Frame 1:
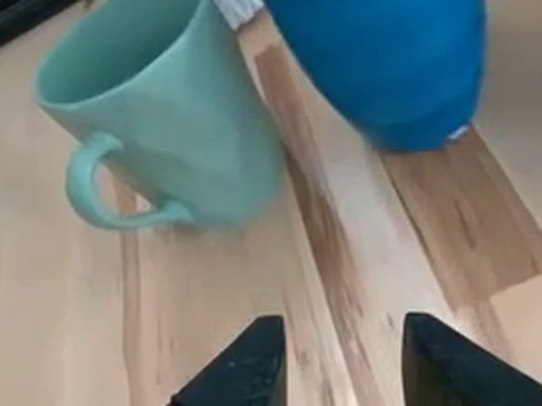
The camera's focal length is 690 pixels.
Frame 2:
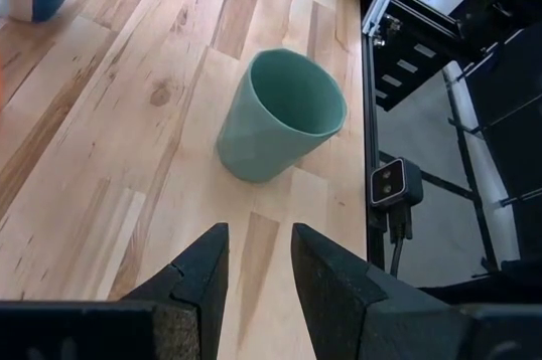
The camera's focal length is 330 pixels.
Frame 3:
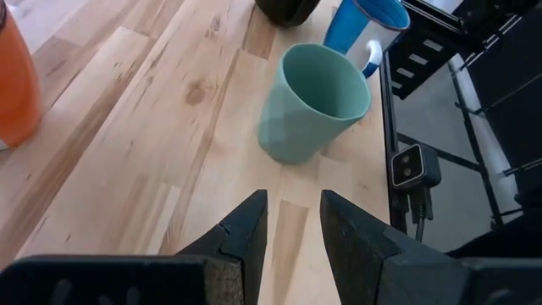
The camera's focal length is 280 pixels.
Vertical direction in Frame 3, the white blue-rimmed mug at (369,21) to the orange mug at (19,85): down.
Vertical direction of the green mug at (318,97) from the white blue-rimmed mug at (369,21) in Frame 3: down
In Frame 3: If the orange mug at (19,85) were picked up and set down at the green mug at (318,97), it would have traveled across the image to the right.
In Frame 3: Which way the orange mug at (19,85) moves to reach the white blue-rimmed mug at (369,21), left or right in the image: right.
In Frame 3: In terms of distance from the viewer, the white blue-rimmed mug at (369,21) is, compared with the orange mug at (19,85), farther.
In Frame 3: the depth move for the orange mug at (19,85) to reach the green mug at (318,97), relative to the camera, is farther
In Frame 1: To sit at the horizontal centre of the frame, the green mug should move right.
